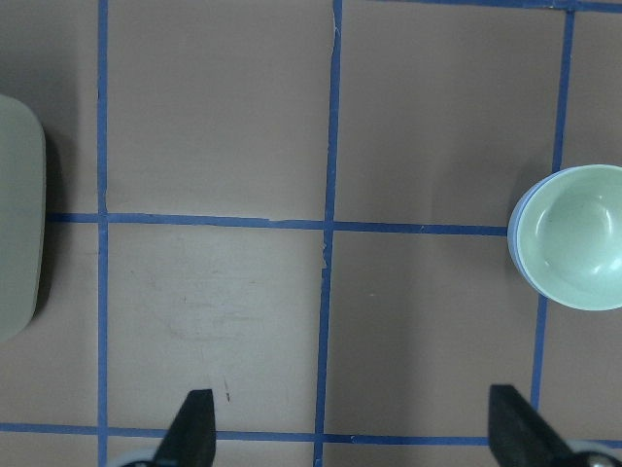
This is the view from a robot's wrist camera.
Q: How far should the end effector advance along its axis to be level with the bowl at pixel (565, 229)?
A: Projected onto the approach axis, the distance from the fingertips to the bowl at pixel (565, 229) comes to 33cm.
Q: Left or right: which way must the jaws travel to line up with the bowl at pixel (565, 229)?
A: From the hand's current position, the bowl at pixel (565, 229) is to the right.
